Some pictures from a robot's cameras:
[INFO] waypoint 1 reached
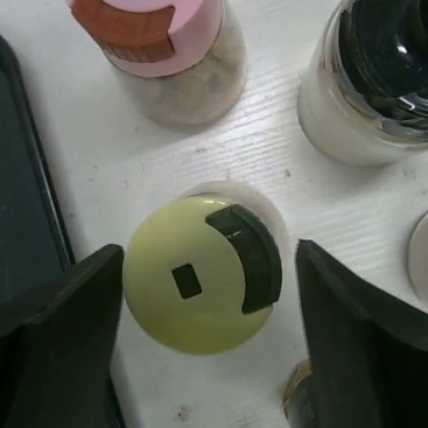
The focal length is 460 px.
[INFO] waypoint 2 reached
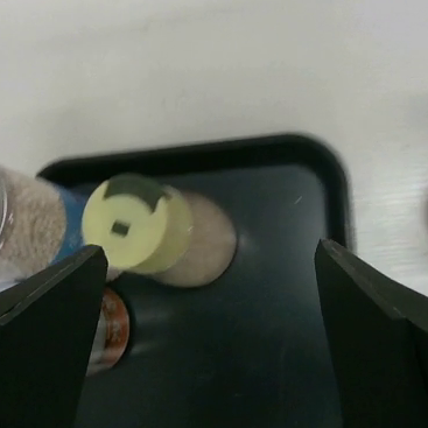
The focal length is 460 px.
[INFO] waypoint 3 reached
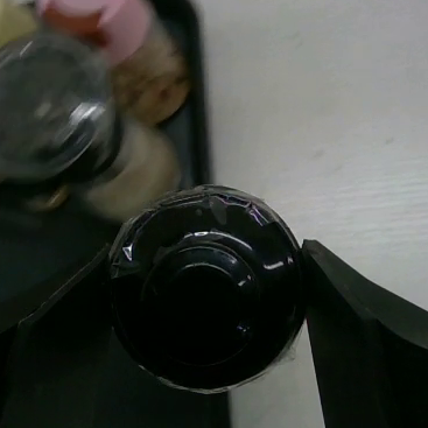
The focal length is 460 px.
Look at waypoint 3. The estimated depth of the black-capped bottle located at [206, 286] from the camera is 119 mm.
